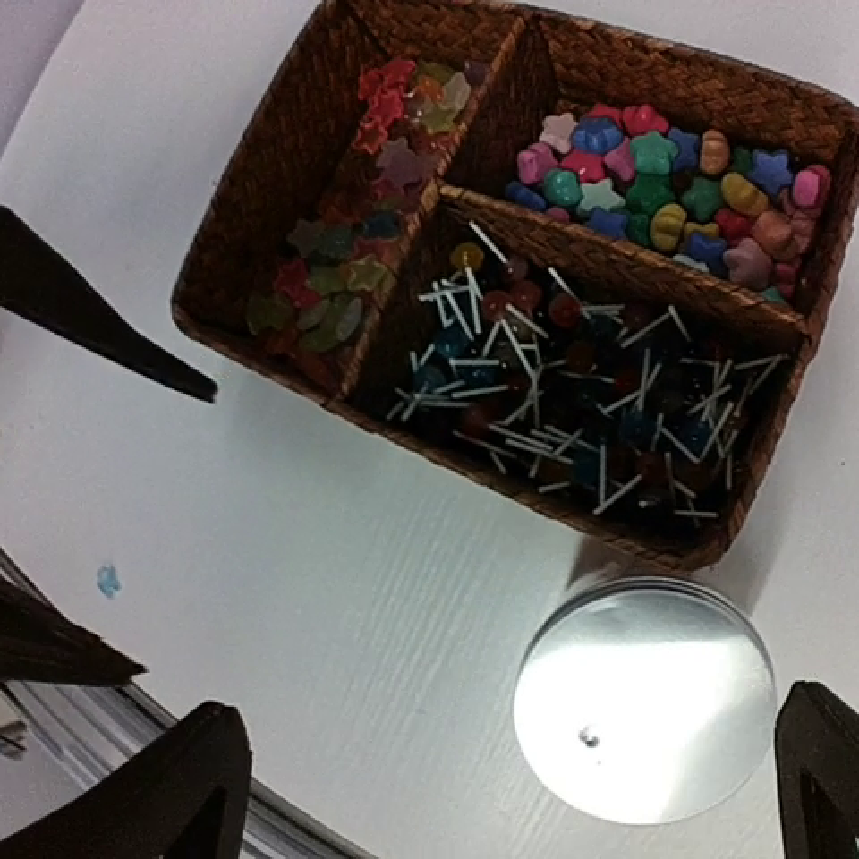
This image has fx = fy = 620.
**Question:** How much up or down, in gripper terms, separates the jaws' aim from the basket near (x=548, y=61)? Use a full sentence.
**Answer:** In the wrist view, the vertical jog that puts the tool tip in line with the basket is 132 mm up.

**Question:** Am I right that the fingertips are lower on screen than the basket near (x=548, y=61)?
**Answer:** Yes.

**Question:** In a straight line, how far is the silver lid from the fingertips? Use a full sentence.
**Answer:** Distance from the claw tips to the silver lid is estimated at 95 mm.

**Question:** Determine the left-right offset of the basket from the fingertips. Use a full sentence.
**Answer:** The sideways correction needed to align the end effector with the basket is 26 mm right.

